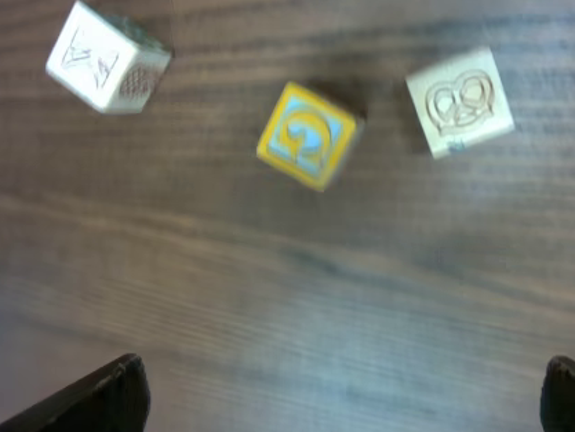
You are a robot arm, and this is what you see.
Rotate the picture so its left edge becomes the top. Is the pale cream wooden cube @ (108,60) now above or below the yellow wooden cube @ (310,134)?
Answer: above
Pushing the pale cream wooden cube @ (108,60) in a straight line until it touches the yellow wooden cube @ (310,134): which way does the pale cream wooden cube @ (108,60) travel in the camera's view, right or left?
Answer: right
